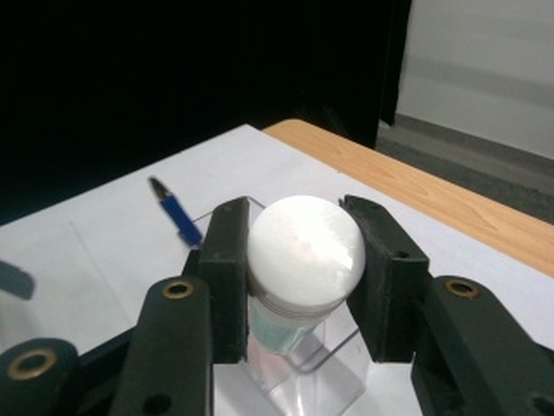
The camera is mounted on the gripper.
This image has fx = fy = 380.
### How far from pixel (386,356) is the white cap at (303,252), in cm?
3 cm

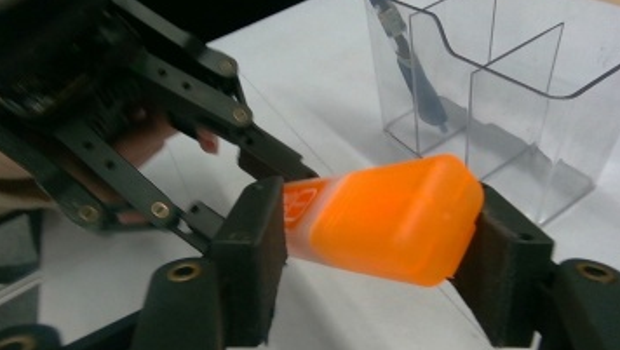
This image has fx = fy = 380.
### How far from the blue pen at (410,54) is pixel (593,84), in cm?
9 cm

